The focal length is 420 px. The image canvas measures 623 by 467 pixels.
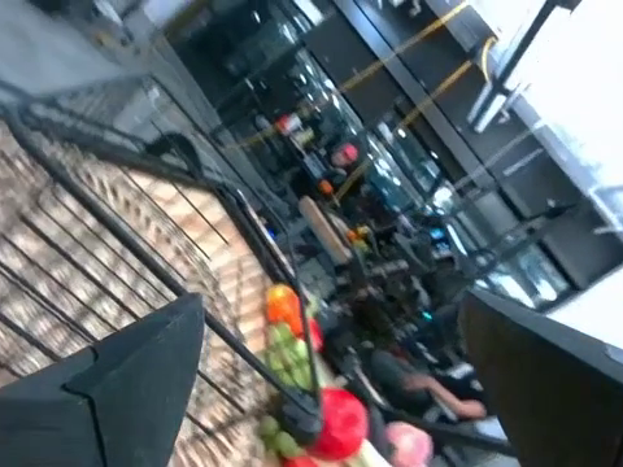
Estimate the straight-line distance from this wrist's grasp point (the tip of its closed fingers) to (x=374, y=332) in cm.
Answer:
66.8

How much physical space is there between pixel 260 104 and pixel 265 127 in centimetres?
27.6

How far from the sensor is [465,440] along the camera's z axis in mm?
736

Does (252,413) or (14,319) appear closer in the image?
(14,319)

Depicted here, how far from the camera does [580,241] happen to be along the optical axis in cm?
424.0

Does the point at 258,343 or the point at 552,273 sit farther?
the point at 552,273

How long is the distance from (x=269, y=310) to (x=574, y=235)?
4494 millimetres

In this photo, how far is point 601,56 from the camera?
3.243 meters

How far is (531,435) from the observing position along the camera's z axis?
3.21 inches

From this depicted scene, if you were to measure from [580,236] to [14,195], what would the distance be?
4.874m

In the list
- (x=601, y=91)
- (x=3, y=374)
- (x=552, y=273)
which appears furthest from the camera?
(x=552, y=273)

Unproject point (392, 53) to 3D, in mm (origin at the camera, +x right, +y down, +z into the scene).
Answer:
(863, -1928, 4550)

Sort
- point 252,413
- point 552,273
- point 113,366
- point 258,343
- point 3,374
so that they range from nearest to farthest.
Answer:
point 113,366 < point 3,374 < point 252,413 < point 258,343 < point 552,273

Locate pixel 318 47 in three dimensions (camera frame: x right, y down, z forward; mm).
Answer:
(72, -2054, 4646)

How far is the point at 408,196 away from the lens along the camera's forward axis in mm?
4501

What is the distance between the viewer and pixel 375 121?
455.6cm

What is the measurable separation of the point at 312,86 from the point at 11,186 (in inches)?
181.37

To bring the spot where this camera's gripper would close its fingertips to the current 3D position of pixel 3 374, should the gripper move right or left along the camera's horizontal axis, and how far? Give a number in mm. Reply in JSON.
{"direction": "left", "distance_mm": 177}

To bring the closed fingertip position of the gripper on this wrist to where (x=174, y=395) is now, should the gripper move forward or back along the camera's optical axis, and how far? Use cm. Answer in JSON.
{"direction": "back", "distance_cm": 2.5}

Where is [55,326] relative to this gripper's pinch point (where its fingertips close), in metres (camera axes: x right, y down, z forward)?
(-0.178, 0.043, 0.164)

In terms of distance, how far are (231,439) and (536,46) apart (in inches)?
120.47

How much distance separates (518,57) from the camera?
9.584 ft

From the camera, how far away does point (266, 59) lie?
186.09 inches

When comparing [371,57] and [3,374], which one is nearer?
[3,374]

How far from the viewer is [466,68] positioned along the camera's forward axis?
14.581ft

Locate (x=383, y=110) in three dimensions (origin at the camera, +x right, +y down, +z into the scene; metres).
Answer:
(0.764, -1.314, 4.547)

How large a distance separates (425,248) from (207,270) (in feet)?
1.021
